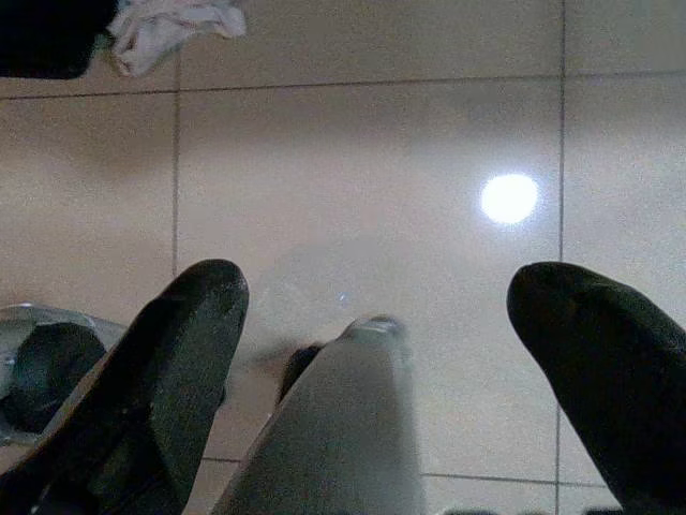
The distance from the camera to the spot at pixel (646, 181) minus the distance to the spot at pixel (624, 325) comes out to fifty-one centimetres.
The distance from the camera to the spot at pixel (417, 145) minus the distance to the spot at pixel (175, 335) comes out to fifty-four centimetres.
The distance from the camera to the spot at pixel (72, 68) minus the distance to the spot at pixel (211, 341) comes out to fifty-eight centimetres.
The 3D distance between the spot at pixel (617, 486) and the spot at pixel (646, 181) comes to sixty-three centimetres.
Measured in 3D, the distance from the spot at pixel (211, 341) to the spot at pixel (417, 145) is fifty-seven centimetres.
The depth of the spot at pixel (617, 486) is seven centimetres.
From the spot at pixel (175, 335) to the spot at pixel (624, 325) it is seven centimetres.
